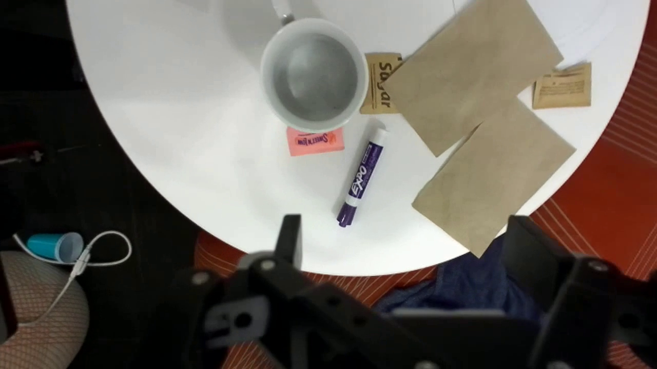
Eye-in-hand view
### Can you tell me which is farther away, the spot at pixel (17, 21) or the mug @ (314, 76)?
The spot at pixel (17, 21)

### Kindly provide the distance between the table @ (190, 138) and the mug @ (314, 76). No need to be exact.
15 cm

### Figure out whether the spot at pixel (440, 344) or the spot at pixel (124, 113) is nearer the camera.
The spot at pixel (440, 344)

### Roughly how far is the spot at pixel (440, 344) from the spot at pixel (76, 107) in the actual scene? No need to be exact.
134 cm

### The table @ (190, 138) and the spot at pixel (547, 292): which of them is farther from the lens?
The table @ (190, 138)

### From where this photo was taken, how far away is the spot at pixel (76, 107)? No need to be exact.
113 cm

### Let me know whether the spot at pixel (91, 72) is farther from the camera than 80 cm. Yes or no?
No

